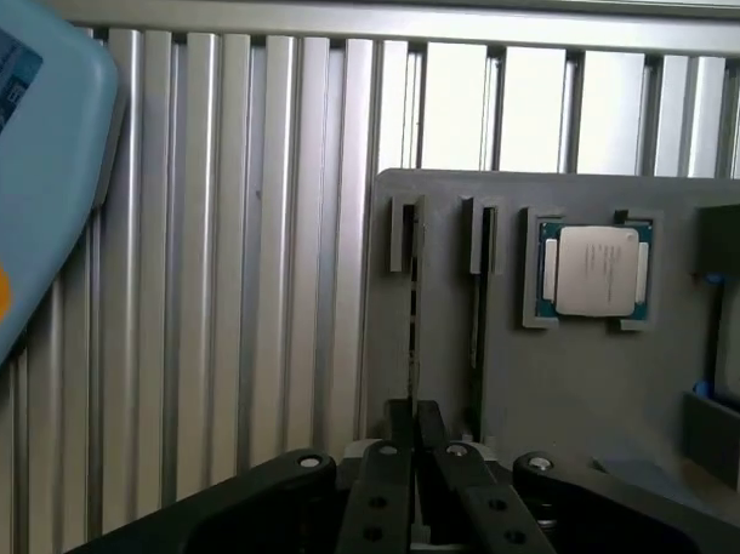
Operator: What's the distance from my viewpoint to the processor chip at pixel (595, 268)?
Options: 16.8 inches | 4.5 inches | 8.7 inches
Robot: 8.7 inches
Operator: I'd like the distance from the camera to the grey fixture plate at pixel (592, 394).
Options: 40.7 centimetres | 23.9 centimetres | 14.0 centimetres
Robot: 23.9 centimetres
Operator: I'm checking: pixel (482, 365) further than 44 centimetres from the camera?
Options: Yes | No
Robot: No
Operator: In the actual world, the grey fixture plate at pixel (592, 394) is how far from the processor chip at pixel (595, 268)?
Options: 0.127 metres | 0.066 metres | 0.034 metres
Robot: 0.066 metres
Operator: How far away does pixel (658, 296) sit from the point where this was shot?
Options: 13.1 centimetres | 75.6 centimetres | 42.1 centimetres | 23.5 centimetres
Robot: 23.5 centimetres
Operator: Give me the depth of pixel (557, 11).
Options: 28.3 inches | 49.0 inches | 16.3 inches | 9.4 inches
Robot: 9.4 inches
